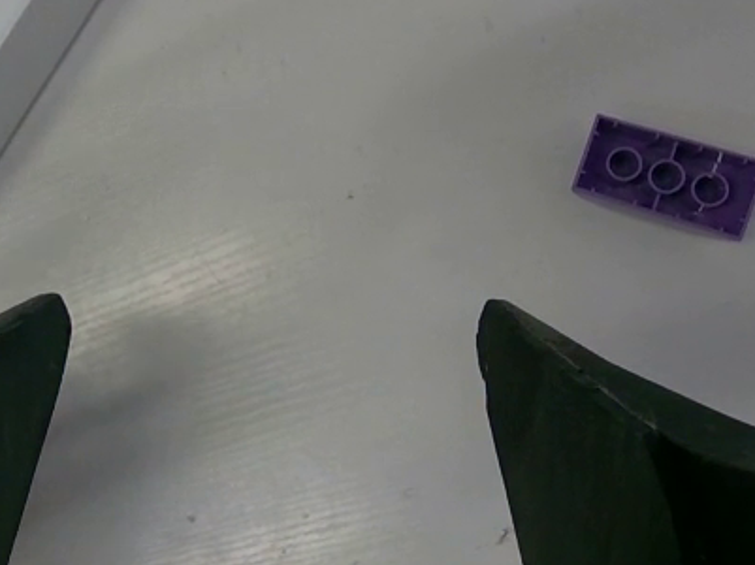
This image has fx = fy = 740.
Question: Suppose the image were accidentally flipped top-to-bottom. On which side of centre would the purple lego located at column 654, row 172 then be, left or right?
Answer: right

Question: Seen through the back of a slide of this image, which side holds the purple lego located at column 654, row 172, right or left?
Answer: left

